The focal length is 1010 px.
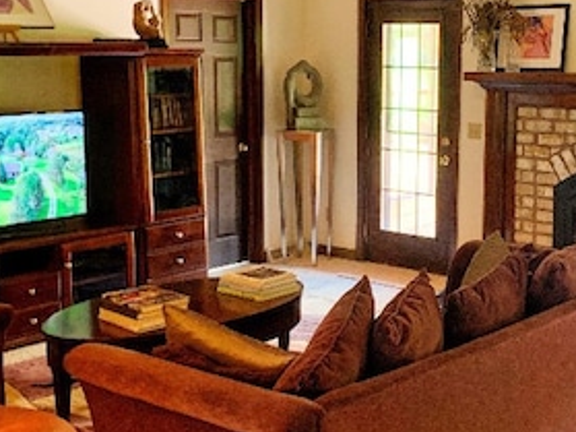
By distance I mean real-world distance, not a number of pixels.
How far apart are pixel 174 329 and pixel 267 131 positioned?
4.75 metres

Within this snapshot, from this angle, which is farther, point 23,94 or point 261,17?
point 261,17

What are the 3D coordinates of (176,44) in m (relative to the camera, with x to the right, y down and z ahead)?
(-0.77, -1.20, 7.13)

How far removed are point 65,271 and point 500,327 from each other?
3.14m

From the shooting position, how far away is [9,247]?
5635 millimetres

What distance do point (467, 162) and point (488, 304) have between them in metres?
3.80

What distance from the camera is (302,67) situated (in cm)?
772

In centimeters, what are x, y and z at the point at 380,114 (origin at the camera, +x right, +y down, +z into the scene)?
(71, -77, 761)

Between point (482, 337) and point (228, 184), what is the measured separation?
4.51 m

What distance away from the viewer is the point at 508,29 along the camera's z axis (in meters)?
6.56

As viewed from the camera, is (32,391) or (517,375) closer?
(517,375)

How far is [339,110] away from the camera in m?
7.81

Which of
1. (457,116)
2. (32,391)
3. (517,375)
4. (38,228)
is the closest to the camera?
(517,375)

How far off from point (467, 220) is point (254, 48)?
6.71 feet

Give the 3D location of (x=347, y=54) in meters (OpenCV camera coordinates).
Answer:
(0.46, -1.23, 7.70)

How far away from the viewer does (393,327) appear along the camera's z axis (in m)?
3.00

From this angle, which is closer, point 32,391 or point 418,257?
point 32,391

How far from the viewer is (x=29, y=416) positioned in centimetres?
292

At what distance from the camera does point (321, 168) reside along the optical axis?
7847 mm

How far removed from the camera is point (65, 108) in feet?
21.1

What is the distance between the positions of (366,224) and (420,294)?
467 centimetres

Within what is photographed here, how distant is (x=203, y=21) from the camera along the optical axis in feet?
23.9

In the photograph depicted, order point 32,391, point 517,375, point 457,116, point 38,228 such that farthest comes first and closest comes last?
point 457,116 > point 38,228 > point 32,391 > point 517,375
